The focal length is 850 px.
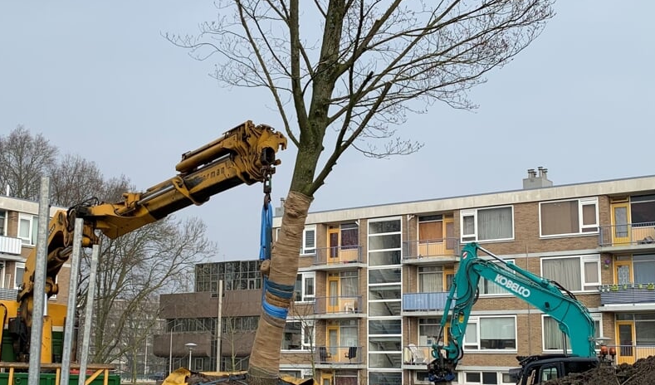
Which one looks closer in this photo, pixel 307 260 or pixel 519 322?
pixel 519 322

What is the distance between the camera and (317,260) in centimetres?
4643

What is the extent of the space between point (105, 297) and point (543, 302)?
22.2 meters

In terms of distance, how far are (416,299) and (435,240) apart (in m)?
3.18

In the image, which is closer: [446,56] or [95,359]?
[446,56]

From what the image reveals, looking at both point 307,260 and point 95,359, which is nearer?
point 95,359

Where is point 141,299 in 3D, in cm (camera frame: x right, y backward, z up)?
(-791, -3579, -454)

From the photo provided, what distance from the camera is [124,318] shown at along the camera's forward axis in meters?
35.5

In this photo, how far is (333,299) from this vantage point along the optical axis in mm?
46167

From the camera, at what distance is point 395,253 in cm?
4448

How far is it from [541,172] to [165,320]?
3031 cm

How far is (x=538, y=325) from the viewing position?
38.1 metres

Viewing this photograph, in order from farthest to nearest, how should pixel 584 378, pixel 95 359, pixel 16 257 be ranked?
pixel 16 257 → pixel 95 359 → pixel 584 378

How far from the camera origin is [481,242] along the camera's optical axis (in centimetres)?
4106

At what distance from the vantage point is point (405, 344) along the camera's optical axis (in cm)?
4282

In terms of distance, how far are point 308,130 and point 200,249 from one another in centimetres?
2909

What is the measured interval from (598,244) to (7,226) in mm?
28194

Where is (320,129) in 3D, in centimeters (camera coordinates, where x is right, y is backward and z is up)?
(-11, -1298, 95)

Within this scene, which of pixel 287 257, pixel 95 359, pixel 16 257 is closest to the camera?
pixel 287 257

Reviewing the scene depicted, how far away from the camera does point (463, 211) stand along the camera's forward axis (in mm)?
41838

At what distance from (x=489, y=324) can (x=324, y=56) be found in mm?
28768

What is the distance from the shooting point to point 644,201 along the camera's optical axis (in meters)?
38.2

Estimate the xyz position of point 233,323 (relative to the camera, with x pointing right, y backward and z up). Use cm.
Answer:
(-645, -5787, -897)
